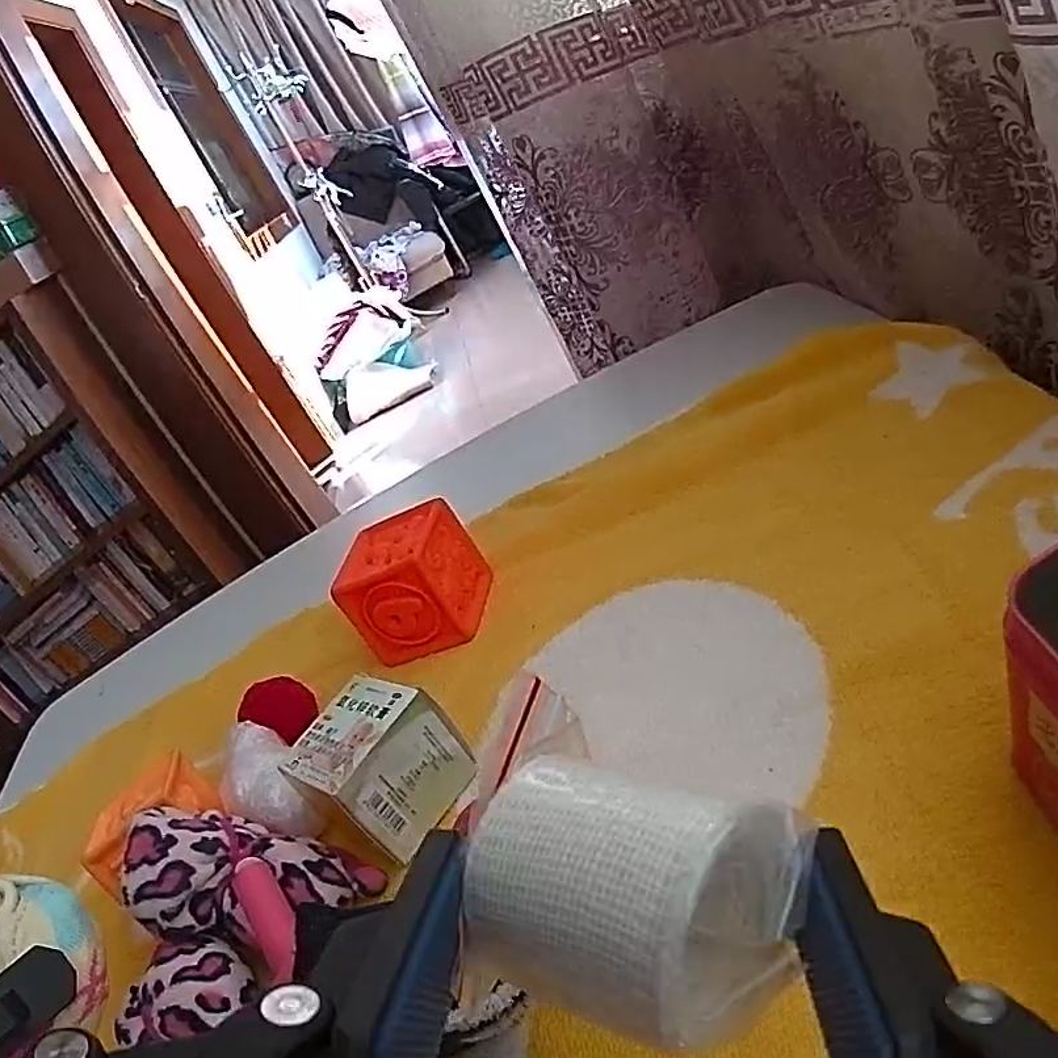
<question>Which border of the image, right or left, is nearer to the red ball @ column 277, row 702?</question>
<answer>left</answer>
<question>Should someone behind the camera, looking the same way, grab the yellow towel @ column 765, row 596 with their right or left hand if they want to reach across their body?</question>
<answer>left</answer>
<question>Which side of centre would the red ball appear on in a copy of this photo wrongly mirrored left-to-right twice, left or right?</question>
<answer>left</answer>
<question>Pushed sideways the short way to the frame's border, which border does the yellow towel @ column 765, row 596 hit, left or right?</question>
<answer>right</answer>
